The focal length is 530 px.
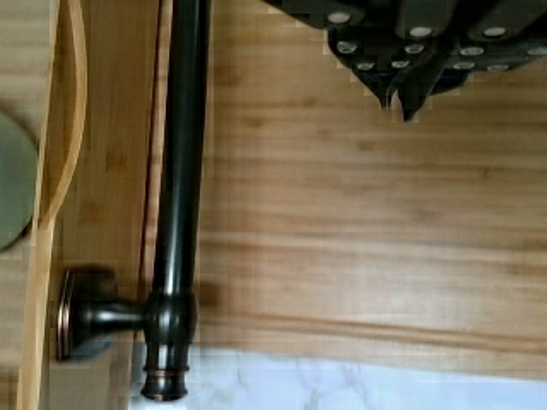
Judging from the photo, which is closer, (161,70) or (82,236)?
(82,236)

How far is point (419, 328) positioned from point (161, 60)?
0.832 ft

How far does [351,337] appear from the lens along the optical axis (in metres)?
0.335

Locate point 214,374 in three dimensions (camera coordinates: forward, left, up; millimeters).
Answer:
(362, 40, -115)

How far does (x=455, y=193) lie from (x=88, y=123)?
0.733 feet

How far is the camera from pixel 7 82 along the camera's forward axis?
1.286 feet

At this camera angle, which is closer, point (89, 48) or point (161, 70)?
point (89, 48)

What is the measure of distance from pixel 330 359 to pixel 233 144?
0.517ft

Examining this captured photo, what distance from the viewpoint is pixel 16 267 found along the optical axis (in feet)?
1.234

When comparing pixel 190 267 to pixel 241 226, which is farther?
pixel 241 226

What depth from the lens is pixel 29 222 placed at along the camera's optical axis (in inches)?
14.63

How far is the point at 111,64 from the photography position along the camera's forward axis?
0.322 m

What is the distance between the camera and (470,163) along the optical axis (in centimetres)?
32.8

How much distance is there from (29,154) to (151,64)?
0.328ft

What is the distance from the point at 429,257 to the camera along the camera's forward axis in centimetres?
32.8

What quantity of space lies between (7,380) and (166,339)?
0.507 ft

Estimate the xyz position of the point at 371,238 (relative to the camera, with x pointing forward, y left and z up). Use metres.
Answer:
(0.338, -0.063, -0.022)

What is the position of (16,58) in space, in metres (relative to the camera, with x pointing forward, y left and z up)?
(0.392, 0.187, 0.106)

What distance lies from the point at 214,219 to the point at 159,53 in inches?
4.95

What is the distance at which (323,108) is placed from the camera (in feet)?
1.160

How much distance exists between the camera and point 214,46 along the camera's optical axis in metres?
0.375
